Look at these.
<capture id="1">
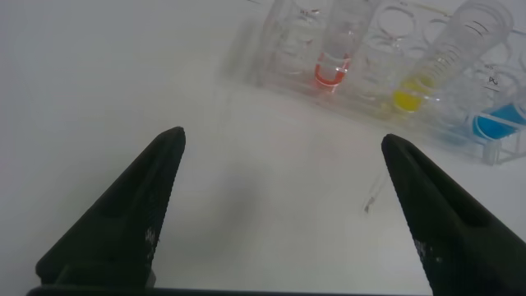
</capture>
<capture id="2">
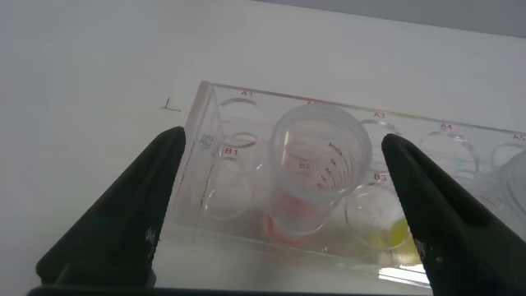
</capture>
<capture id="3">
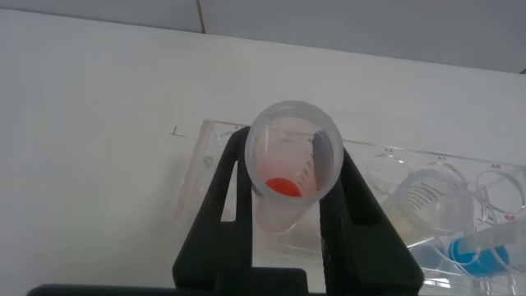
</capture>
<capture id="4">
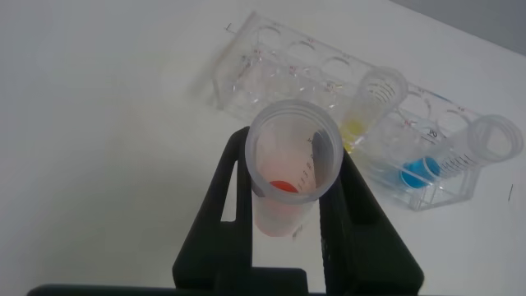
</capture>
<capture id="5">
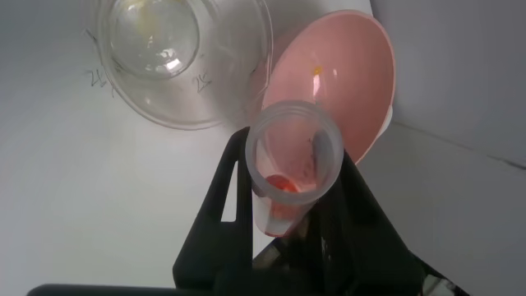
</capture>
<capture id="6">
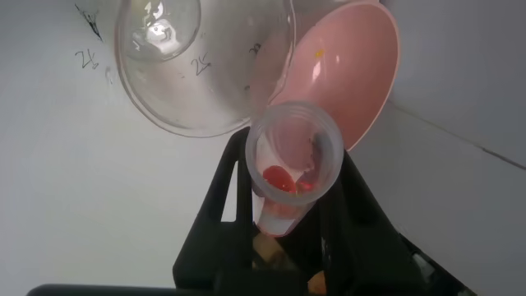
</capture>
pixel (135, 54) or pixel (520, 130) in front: Pixel (135, 54)
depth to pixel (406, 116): 41 centimeters
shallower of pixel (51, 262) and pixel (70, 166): Pixel (70, 166)
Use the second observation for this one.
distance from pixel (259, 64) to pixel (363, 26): 12 centimeters
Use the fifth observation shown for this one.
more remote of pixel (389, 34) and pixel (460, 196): Pixel (460, 196)
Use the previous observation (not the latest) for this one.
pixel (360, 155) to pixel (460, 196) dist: 22 centimeters
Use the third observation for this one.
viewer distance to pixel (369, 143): 28 centimeters
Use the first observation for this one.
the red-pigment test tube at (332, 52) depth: 24 centimeters
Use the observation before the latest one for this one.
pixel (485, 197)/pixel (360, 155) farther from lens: Pixel (485, 197)
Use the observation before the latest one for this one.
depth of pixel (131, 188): 24 centimeters
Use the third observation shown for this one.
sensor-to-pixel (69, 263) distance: 22 centimeters
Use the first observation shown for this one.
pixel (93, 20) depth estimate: 31 centimeters
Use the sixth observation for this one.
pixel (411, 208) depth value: 43 centimeters
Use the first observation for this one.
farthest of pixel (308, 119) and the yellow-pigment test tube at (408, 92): Pixel (308, 119)
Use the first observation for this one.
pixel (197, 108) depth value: 27 centimeters
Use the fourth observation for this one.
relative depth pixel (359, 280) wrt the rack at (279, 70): -25 centimeters
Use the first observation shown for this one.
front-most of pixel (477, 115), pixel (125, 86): Pixel (477, 115)
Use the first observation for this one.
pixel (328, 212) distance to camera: 24 centimeters
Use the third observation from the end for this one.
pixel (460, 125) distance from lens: 31 centimeters
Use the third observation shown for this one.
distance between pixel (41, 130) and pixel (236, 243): 31 centimeters
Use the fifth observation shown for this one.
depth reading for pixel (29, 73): 17 centimeters
